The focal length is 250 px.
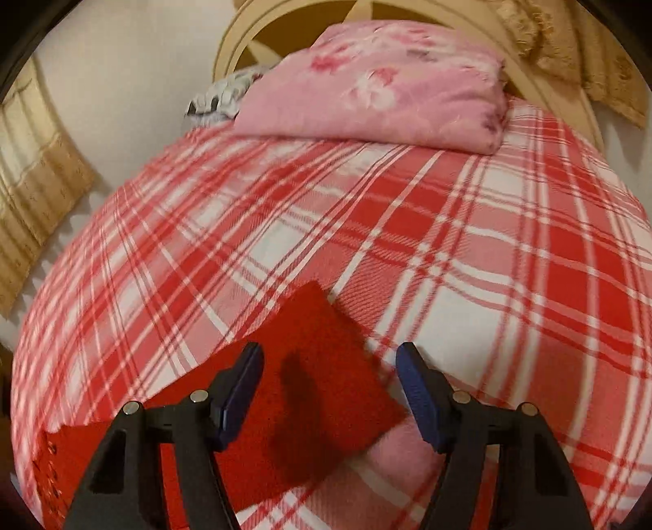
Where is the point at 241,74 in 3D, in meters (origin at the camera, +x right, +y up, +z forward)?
(-0.314, 0.740, 0.636)

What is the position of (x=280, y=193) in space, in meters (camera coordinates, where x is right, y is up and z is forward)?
(-0.058, 0.103, 0.284)

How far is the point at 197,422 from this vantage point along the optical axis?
6.1 cm

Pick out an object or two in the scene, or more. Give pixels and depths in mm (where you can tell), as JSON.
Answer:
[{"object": "cream headboard", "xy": [253, 36]}, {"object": "folded pink quilt", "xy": [378, 82], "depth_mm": 261}]

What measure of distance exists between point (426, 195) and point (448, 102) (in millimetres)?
151

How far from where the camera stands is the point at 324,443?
0.114 m

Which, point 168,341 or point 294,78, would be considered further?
point 294,78

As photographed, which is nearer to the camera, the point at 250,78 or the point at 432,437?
the point at 432,437

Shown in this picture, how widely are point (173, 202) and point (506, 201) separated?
1.649ft

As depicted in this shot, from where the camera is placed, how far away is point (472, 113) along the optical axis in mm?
215

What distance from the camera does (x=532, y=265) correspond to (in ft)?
0.443

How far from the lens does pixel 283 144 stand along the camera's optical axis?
38.8 cm

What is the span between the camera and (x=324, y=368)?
5.49 inches

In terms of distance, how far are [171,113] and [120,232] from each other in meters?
1.635

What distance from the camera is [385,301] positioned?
6.31 inches

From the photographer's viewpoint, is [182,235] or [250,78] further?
[250,78]

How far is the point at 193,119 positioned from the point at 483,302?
3.957 feet

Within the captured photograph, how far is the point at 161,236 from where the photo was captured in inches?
12.73
